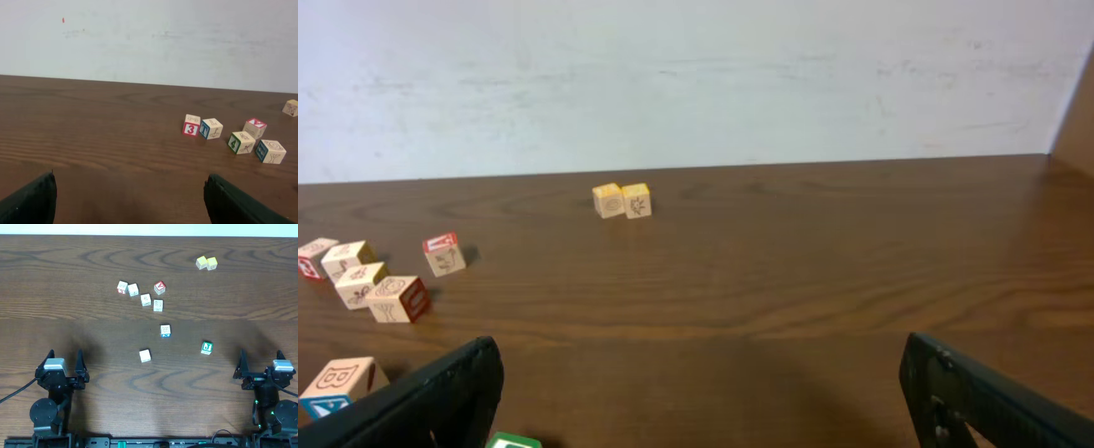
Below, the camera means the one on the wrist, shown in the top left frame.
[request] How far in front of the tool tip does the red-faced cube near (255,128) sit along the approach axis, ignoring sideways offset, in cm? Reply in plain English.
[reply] Along the gripper's pointing direction, the red-faced cube near (255,128) lies ahead of the fingertips by 27.3 cm.
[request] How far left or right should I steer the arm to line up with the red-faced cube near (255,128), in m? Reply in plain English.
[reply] To be in line with the red-faced cube near (255,128), the fingertips should slide 0.247 m right.
